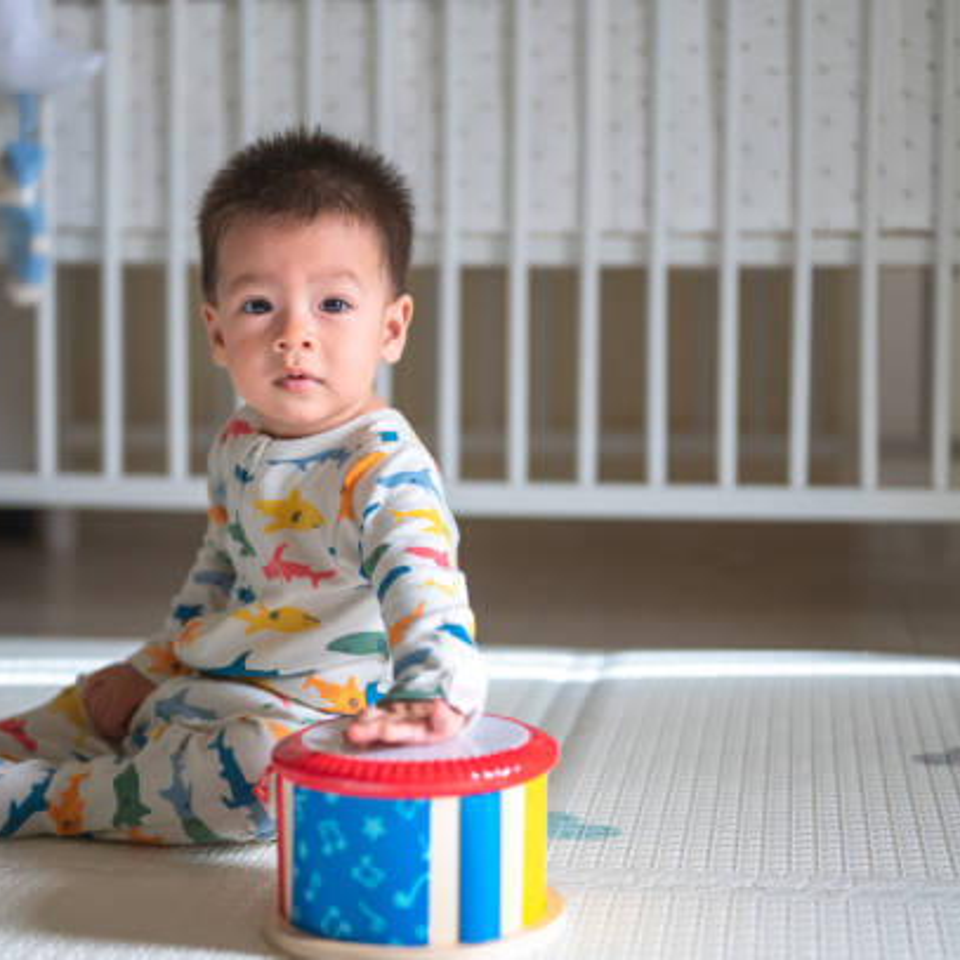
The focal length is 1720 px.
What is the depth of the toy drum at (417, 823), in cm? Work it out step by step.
Edge pixels: (275, 837), (548, 837)
Physical size ≈ 13.0 cm
Size in pixels = 548 - 275 = 273 px
Distance from the camera = focal length × physical size / size in pixels = 1720 × 13.0 / 273 = 81.9 cm
